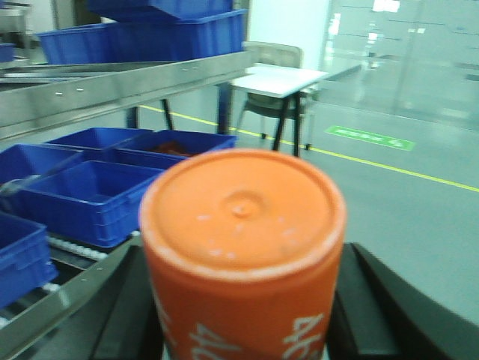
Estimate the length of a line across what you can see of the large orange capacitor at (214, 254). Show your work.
Actual size ≈ 4.2 cm
Edges: (145, 254), (340, 254)
Apparent size = 340 - 145 = 195 px
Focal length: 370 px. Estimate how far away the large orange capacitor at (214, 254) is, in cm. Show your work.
Distance from the camera = focal length × actual size / apparent size = 370 × 4.2 / 195 = 8.0 cm
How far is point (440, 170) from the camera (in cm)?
396.3
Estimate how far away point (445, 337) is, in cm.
6.7
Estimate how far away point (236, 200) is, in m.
0.086
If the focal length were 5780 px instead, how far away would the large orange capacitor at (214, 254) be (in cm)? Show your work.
Distance from the camera = focal length × actual size / apparent size = 5780 × 4.2 / 195 = 124.5 cm
